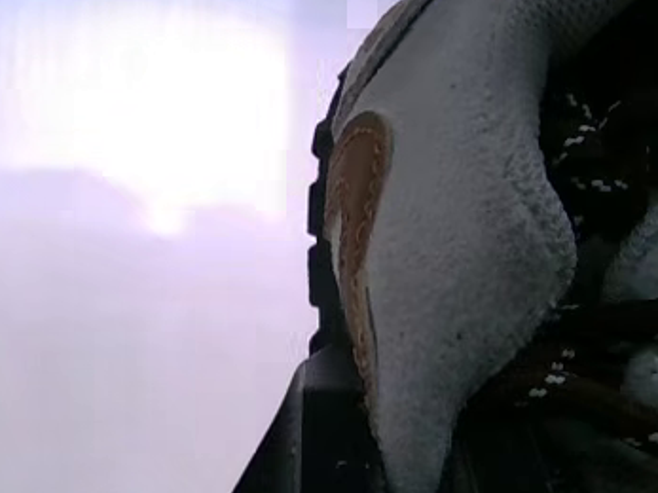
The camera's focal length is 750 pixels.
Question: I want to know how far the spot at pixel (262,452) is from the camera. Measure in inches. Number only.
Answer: 2.6

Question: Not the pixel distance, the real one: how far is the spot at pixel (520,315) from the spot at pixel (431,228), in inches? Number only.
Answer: 0.4

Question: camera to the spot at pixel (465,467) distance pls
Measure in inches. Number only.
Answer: 2.6

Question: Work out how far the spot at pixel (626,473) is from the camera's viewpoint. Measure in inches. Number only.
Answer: 2.8

